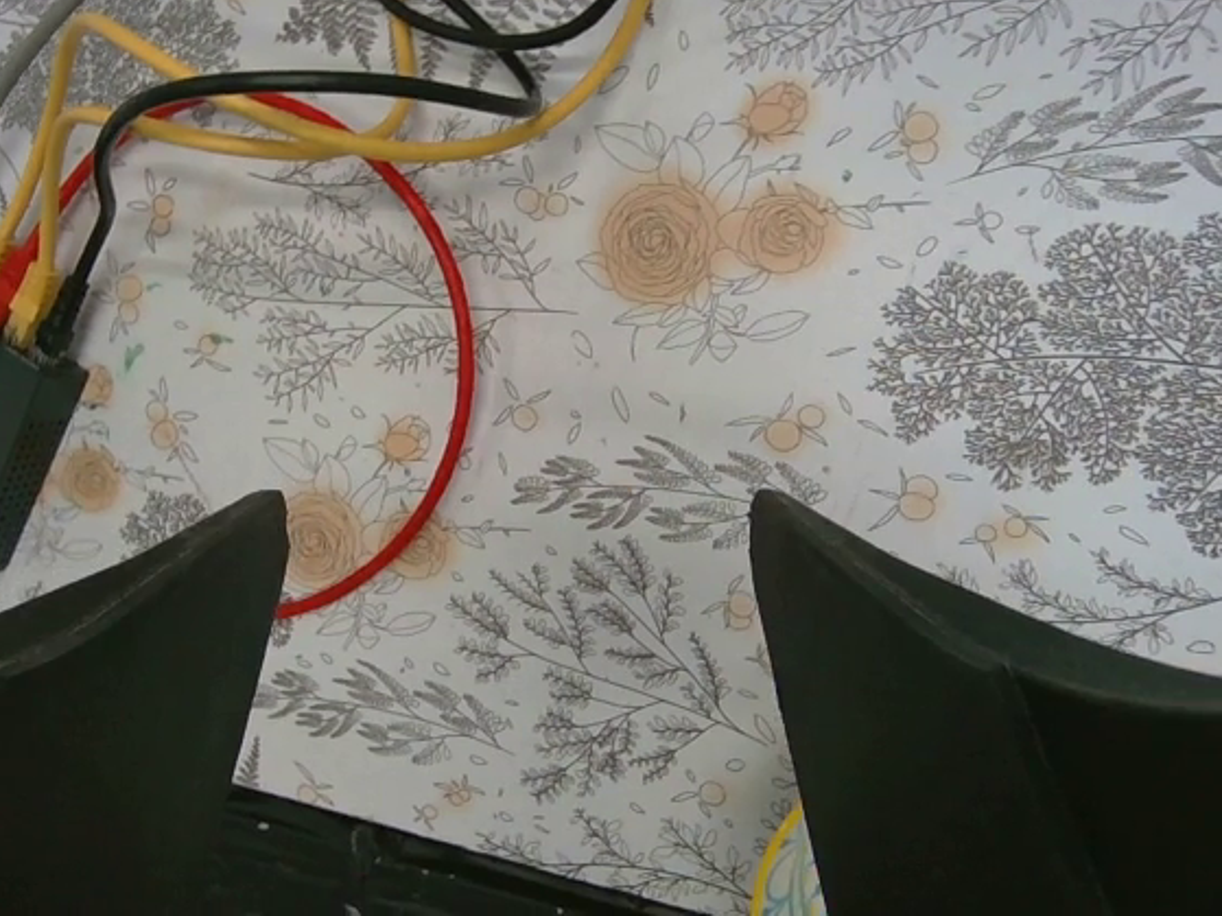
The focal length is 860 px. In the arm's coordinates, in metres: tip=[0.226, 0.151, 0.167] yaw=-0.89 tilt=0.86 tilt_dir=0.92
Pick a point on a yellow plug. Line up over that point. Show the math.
Yellow plug: at (38, 287)
Where the gripper would land: (639, 436)
Error right in the picture ~ -0.234 m
Error up in the picture ~ 0.056 m
Picture right, in the arm's axes = (cos(yaw), sin(yaw)) = (cos(-0.89), sin(-0.89)) = (0.629, -0.777)
Picture up, in the arm's axes = (-sin(yaw), cos(yaw)) = (0.777, 0.629)
Move = error right * picture right + error up * picture up = -0.234 * (0.629, -0.777) + 0.056 * (0.777, 0.629) = (-0.104, 0.217) m
Target = tip + move = (0.226, 0.151) + (-0.104, 0.217) = (0.122, 0.368) m
Length of the move = sqrt((-0.104)**2 + 0.217**2) = 0.241 m
Lined up before moving (within 0.02 m)? 0.241 >= 0.02, so no
